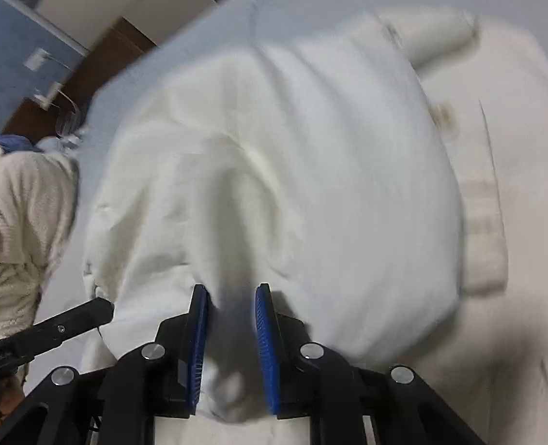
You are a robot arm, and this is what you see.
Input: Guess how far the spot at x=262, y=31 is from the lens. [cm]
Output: Roughly 50 centimetres.
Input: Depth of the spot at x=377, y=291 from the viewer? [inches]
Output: Roughly 5 inches.
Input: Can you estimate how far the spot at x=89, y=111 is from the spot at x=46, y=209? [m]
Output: Roughly 0.81 metres.
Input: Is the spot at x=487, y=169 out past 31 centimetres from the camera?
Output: No.
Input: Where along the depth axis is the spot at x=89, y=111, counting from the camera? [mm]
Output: Roughly 1167 millimetres.
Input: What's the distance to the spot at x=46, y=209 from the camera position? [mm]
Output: Roughly 602 millimetres.
